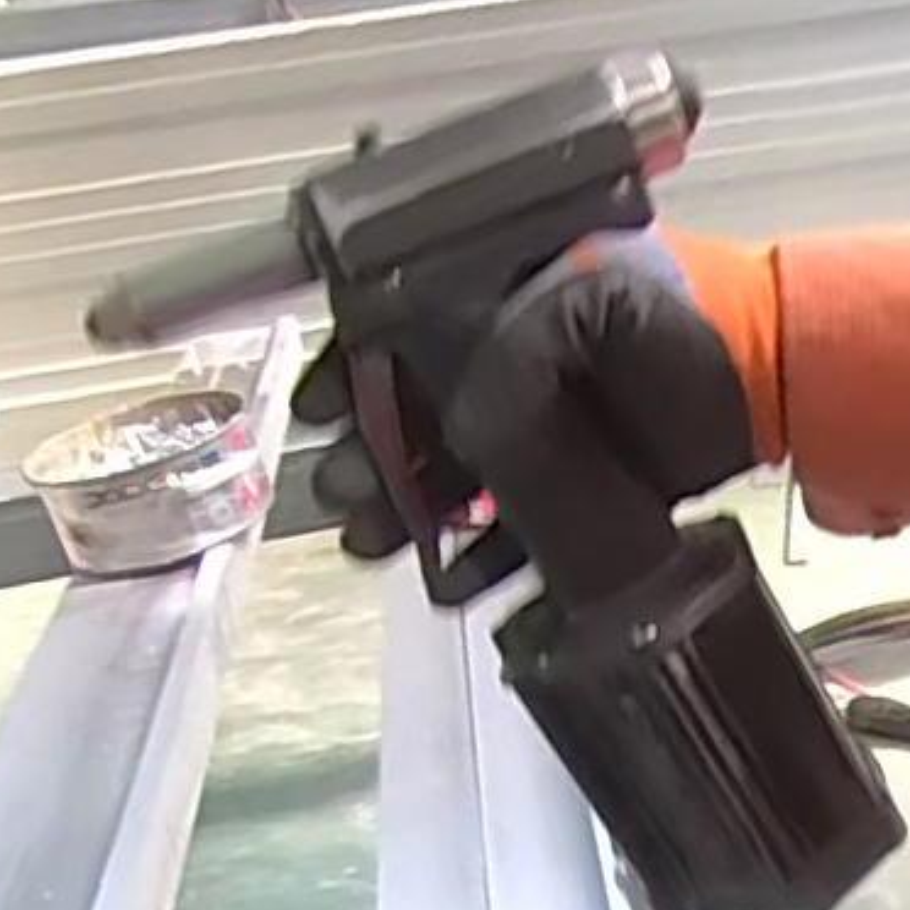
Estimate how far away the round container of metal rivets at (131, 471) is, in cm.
103.5
